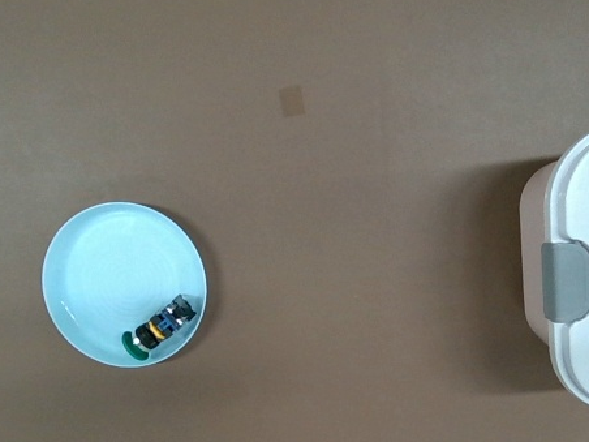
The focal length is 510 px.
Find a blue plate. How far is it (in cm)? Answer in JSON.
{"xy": [119, 261], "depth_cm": 56.9}
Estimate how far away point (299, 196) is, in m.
0.55
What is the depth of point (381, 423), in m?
0.59
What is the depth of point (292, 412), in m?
0.59
